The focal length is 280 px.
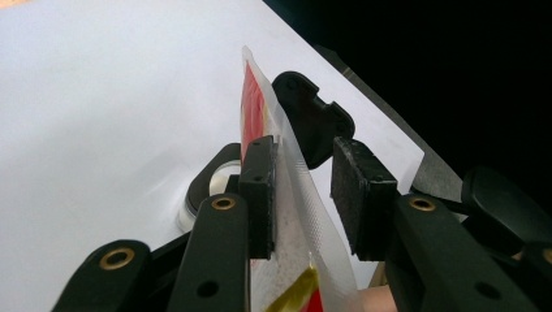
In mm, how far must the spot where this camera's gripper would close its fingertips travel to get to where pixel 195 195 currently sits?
125

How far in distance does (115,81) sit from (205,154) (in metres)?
0.127

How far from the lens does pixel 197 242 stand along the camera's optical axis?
0.060 meters

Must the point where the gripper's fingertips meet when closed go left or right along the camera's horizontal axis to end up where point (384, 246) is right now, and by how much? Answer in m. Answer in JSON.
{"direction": "right", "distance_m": 0.021}

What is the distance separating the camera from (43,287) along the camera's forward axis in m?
0.217

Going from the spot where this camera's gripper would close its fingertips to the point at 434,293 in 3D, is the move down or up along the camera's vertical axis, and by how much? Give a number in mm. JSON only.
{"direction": "down", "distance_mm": 20}

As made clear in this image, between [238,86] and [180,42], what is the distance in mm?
95

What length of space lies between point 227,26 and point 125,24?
0.135 meters

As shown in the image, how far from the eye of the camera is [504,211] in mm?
344

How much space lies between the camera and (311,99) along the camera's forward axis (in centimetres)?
20.6

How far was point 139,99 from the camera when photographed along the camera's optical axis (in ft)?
1.028

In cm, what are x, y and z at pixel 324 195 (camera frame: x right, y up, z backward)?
(6.4, -5.1, -35.8)

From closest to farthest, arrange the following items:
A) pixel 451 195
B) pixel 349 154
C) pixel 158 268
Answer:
pixel 158 268 < pixel 349 154 < pixel 451 195

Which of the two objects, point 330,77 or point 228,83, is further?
point 330,77

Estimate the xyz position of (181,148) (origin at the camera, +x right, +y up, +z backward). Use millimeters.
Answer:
(-102, 7, -309)

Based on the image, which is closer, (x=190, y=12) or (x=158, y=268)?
(x=158, y=268)

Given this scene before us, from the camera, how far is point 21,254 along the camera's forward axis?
22.1 cm

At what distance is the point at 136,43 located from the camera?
34.0 centimetres

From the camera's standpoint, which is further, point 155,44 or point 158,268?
point 155,44

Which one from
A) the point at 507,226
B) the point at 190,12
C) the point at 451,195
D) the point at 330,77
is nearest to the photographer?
the point at 507,226

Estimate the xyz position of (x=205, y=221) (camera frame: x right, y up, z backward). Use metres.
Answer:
(-0.016, -0.016, -0.067)

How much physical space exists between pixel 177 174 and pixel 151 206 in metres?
0.041

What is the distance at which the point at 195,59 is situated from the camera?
1.201 ft

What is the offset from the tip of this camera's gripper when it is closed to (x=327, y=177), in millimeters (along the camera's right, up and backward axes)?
(59, -22, -259)

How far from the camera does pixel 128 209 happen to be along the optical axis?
0.865 feet

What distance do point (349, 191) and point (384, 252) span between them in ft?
0.067

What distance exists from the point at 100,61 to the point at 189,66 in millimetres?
97
